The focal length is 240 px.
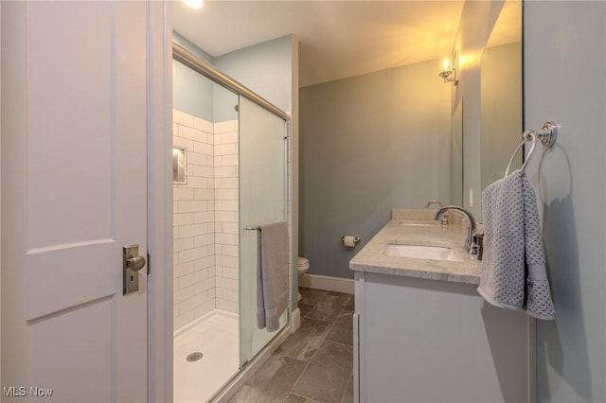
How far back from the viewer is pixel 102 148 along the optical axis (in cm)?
69

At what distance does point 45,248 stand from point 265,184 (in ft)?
4.28

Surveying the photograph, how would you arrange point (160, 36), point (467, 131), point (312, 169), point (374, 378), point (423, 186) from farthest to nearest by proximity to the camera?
point (312, 169), point (423, 186), point (467, 131), point (374, 378), point (160, 36)

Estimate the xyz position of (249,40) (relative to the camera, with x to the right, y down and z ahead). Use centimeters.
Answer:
(-47, -141, 206)

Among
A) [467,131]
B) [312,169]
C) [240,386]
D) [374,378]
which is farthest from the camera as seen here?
[312,169]

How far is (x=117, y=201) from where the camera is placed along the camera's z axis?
0.73 meters

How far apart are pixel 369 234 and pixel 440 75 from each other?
5.58 ft

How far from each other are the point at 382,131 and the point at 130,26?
2428mm

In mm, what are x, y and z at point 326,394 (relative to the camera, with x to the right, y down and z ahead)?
(134, 1111, 1358)

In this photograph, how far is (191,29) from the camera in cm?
192

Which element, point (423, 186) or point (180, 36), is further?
point (423, 186)

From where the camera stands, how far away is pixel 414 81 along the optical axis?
2529mm

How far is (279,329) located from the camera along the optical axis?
189cm

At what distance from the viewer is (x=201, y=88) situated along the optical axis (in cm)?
224

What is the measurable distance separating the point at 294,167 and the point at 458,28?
1727mm

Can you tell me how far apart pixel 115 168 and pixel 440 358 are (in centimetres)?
132

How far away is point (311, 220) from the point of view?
119 inches

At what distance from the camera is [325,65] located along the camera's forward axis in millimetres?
2541

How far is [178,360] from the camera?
170 cm

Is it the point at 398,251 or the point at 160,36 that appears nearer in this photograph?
the point at 160,36

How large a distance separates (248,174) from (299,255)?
1668 millimetres

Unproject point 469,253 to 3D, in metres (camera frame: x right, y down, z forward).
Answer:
(0.82, 0.25, 1.16)

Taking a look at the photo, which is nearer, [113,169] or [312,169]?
[113,169]
